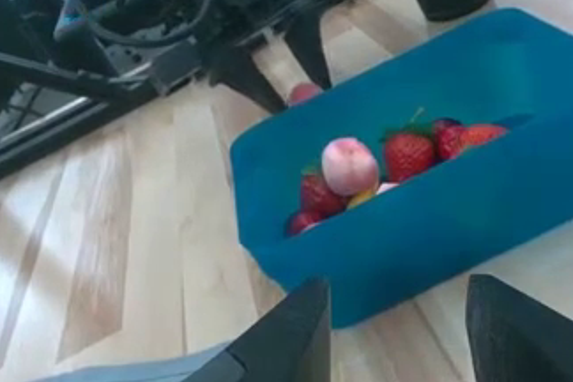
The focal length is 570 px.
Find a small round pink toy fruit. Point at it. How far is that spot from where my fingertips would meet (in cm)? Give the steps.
Where the fingertips would meet: pixel (400, 296), depth ~ 10.9 cm
Small round pink toy fruit: pixel (349, 160), depth ~ 31.6 cm
Ahead = object depth - fingertip depth = 31.6 - 10.9 = 20.7 cm
Right of the fingertips ~ -0.8 cm
Down from the fingertips ~ -4.0 cm
Total distance = sqrt(ahead**2 + right**2 + down**2) = sqrt(20.7**2 + (-0.8)**2 + (-4.0)**2) = 21.1 cm
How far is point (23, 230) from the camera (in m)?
0.545
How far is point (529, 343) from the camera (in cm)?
7.6
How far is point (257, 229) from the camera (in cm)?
29.2
